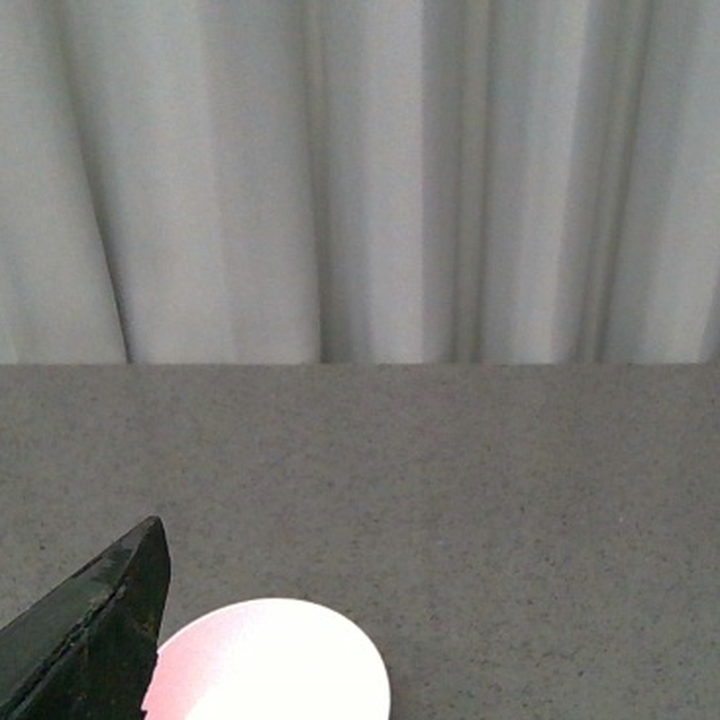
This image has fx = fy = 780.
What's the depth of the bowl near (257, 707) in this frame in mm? 404
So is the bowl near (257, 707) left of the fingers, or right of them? left
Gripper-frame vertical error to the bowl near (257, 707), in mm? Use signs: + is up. -288
